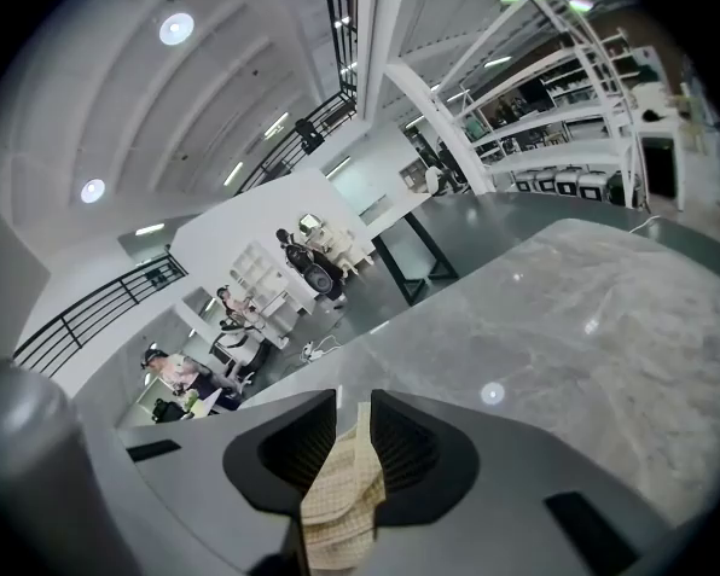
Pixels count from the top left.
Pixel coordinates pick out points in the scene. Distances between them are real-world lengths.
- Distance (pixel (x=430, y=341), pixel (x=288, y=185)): 3.70 meters
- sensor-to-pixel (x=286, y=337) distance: 3.36 meters
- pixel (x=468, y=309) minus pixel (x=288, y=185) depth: -2.77 meters
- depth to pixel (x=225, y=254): 3.33 meters
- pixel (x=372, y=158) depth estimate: 4.83 meters
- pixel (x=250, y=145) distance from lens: 5.38 meters
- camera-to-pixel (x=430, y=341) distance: 0.26 meters
